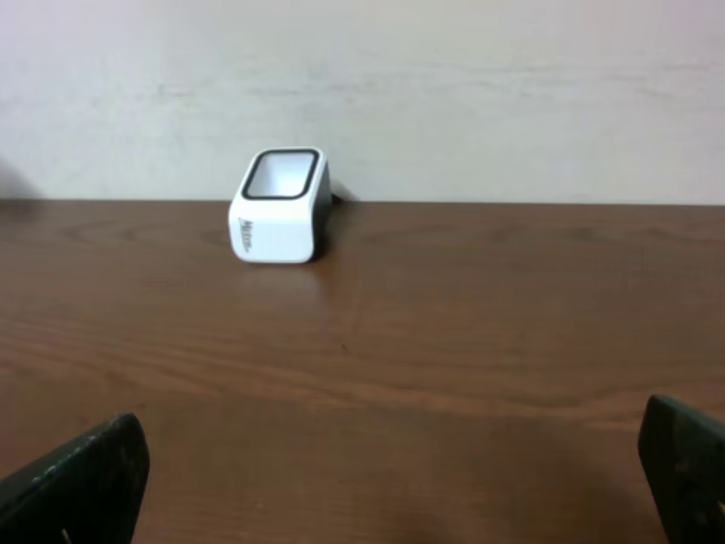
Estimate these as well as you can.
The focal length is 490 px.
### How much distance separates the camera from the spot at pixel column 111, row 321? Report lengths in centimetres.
44.6 cm

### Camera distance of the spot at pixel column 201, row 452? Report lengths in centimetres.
31.2 cm

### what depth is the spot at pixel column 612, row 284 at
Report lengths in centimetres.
42.2 cm

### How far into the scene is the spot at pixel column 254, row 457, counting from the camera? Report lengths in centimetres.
30.4 cm

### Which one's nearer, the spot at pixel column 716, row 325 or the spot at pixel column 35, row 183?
The spot at pixel column 716, row 325

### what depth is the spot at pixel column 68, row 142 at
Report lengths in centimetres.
68.0 cm

